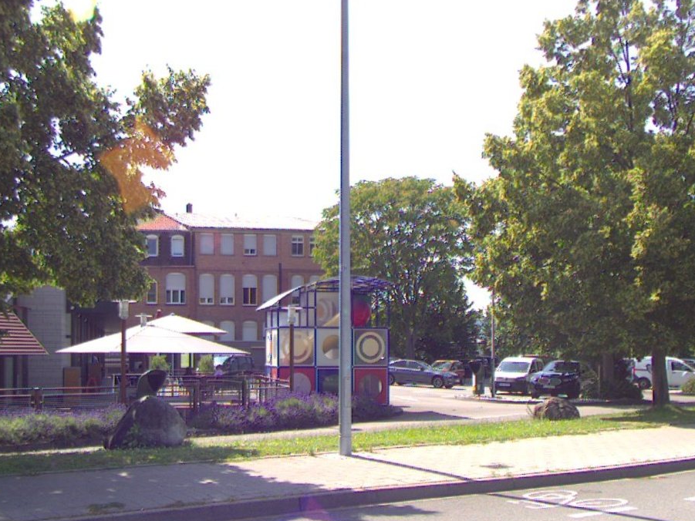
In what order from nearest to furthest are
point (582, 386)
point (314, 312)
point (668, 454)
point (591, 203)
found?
point (668, 454), point (591, 203), point (314, 312), point (582, 386)

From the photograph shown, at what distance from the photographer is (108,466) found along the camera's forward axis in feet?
27.6

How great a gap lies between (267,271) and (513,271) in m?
53.9

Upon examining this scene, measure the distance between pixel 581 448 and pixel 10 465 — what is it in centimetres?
790

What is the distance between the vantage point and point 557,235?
1993cm

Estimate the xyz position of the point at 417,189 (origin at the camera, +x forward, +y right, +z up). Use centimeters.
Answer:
(5818, 501, 501)

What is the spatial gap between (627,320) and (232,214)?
197 ft

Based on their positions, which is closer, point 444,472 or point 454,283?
point 444,472

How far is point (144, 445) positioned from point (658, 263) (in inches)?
542

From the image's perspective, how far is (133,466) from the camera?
844 cm

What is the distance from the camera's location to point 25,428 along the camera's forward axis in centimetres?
1521

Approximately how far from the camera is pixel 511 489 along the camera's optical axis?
28.4ft

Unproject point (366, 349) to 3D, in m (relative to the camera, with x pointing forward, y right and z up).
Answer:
(24.53, 0.54, -2.77)

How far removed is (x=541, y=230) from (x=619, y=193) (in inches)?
72.3

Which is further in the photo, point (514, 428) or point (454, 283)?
point (454, 283)

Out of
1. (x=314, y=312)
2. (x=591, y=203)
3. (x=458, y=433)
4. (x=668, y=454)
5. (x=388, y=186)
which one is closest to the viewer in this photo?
(x=668, y=454)

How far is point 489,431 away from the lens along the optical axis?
12.8m

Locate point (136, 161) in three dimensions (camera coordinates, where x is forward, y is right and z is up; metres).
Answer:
(10.92, -3.06, 1.39)

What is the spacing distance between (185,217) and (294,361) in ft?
167

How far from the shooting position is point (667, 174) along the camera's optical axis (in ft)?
57.2

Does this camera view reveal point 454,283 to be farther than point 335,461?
Yes

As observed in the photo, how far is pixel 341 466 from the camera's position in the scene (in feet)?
29.6

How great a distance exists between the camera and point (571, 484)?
362 inches
